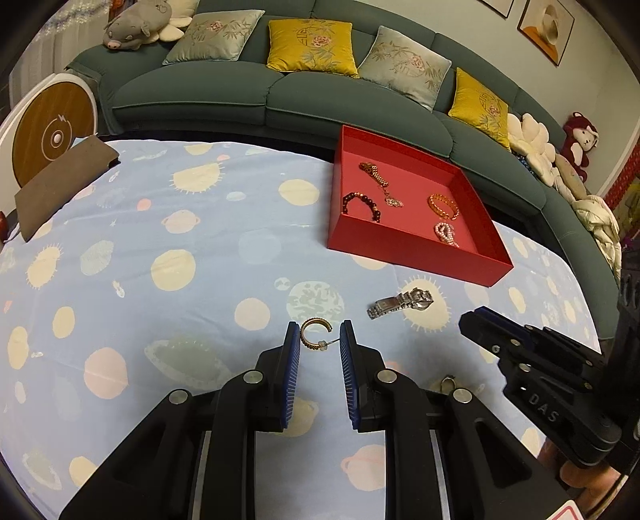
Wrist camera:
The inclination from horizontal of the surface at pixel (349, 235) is 89 deg.
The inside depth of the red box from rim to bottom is 4.7 centimetres.
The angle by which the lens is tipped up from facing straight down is 39 deg.
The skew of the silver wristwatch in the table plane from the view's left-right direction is 13 deg.
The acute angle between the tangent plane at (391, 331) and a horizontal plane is 0 deg.
